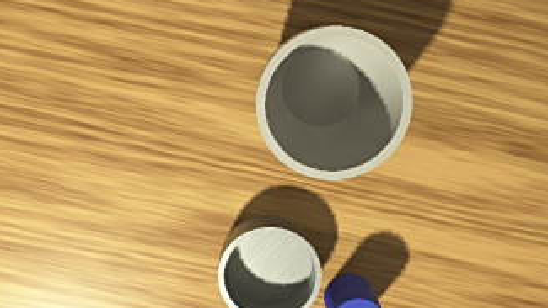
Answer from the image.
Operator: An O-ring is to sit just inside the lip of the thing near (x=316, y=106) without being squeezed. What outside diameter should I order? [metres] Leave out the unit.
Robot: 0.061
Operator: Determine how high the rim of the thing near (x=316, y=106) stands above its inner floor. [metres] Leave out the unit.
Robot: 0.052
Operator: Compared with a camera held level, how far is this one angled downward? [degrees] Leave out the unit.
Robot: 77
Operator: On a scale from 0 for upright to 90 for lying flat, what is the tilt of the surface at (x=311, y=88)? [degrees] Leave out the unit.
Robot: 90
